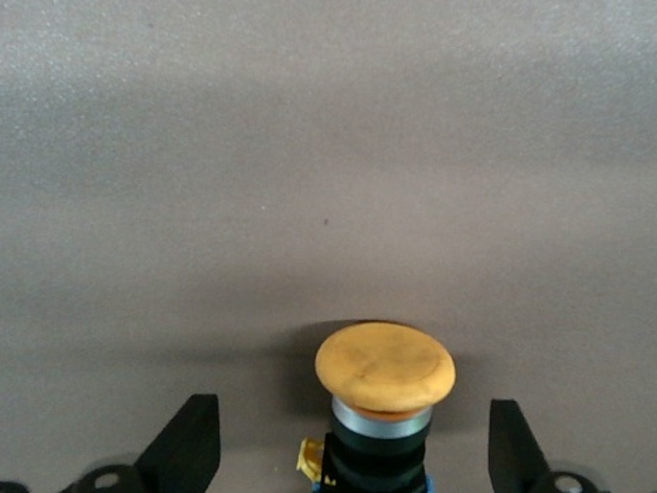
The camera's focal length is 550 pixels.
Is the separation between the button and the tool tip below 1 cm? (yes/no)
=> No
